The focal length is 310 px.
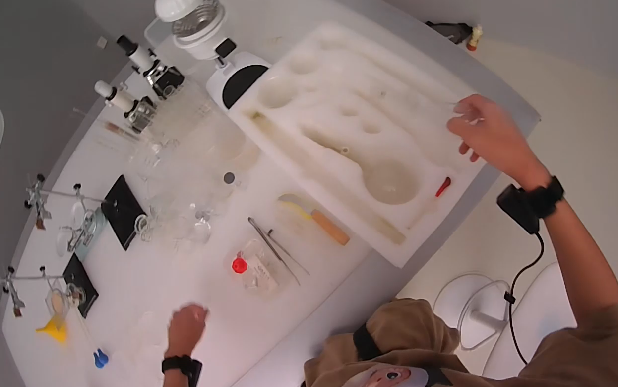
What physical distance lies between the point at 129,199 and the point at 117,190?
62 millimetres

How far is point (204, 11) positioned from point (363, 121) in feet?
1.266

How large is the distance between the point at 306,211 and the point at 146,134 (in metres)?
0.495

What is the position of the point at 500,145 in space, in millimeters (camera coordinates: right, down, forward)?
(224, -61, 305)

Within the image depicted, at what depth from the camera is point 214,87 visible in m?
0.757

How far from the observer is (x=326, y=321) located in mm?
617

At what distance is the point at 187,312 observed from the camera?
0.523 m

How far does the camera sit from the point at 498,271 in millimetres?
1210

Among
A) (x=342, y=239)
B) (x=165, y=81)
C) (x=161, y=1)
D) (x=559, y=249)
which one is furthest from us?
(x=165, y=81)

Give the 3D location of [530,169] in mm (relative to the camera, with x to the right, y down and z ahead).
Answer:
(251, -32, 279)

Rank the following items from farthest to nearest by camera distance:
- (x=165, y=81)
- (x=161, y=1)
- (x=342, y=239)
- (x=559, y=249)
(x=165, y=81), (x=342, y=239), (x=161, y=1), (x=559, y=249)

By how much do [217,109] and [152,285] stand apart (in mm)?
484

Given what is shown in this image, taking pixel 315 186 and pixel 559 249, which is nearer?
pixel 559 249

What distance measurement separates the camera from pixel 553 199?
26.4 cm

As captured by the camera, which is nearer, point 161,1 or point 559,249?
point 559,249

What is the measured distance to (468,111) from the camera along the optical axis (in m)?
0.373

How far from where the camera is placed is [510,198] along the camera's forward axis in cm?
32.5

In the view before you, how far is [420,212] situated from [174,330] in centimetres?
49.7

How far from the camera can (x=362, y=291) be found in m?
0.610

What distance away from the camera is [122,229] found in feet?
2.504

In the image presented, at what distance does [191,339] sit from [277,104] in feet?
1.538

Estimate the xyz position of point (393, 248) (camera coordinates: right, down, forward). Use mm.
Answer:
(137, 89, 477)
